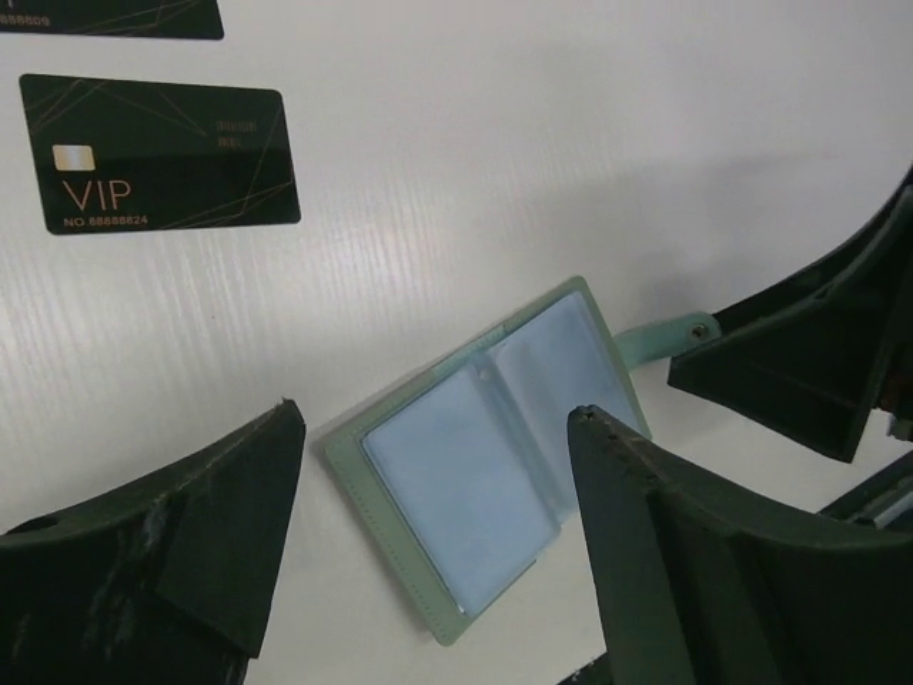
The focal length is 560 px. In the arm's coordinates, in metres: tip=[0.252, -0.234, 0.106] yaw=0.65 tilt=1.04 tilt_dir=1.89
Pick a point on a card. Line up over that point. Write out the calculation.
Card: at (134, 156)
Going straight down, the gripper lands at: (336, 411)
Offset right in the image ≈ -0.076 m
Offset up in the image ≈ 0.092 m
Image right, in the arm's axes = (cos(yaw), sin(yaw)) = (cos(0.65), sin(0.65)) = (0.796, 0.605)
Image up, in the arm's axes = (-sin(yaw), cos(yaw)) = (-0.605, 0.796)
Move = offset right × image right + offset up × image up = -0.076 × (0.796, 0.605) + 0.092 × (-0.605, 0.796) = (-0.116, 0.027) m
Goal = tip + move = (0.252, -0.234) + (-0.116, 0.027) = (0.136, -0.207) m
Length of the move = √((-0.116)² + 0.027²) = 0.119 m
Lined up already (within 0.02 m)? 0.119 ≥ 0.02, so no
